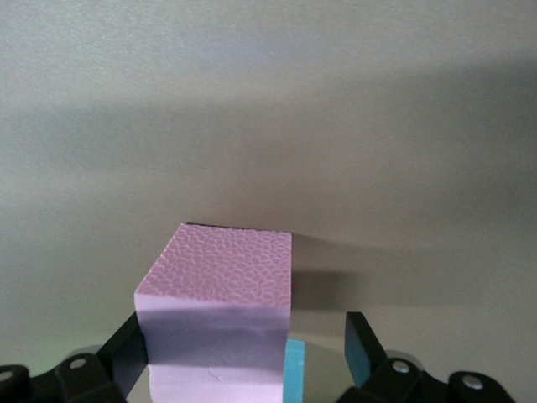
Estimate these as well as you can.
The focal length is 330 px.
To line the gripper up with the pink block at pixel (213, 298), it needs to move 1cm left.
